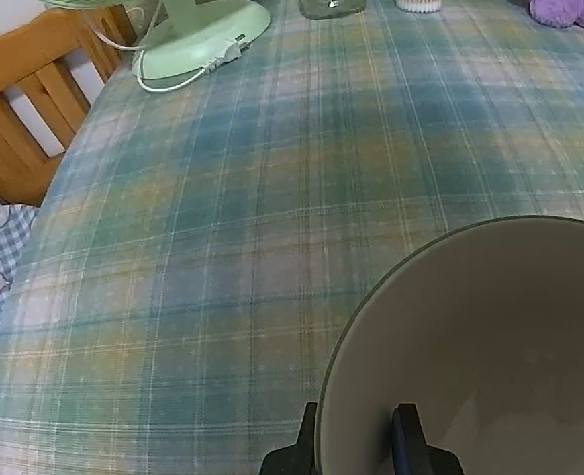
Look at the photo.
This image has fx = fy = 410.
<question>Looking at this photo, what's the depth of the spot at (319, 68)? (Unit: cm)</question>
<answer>Roughly 36.2 cm from the viewpoint.</answer>
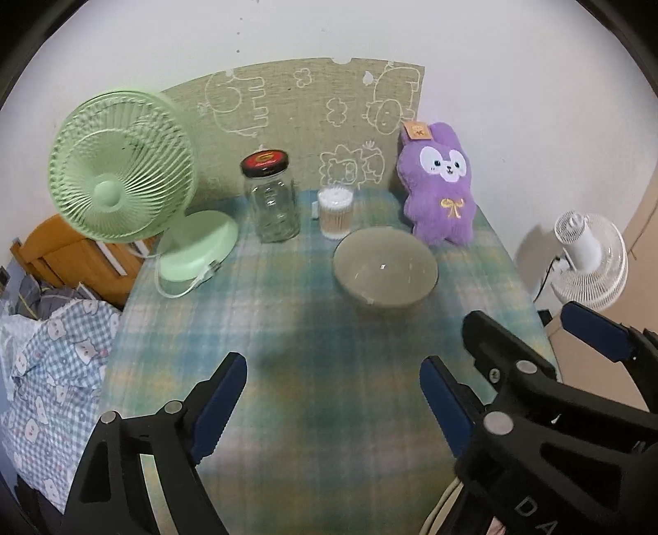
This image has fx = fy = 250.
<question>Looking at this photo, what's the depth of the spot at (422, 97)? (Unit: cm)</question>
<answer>Roughly 32.9 cm from the viewpoint.</answer>
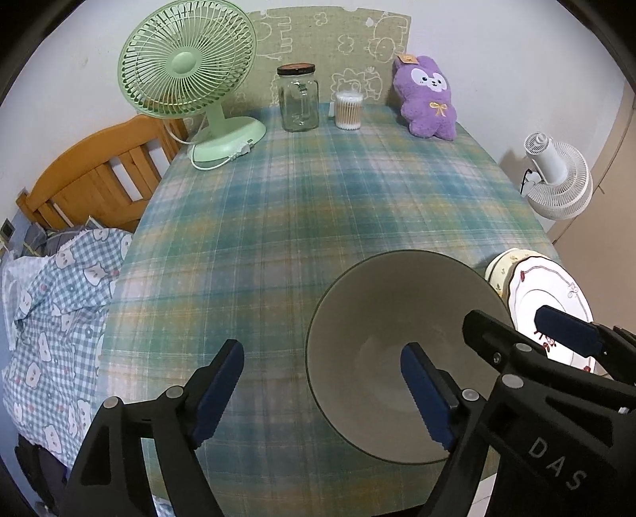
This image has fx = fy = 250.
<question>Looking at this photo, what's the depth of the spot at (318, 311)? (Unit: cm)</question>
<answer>Roughly 13.4 cm from the viewpoint.</answer>
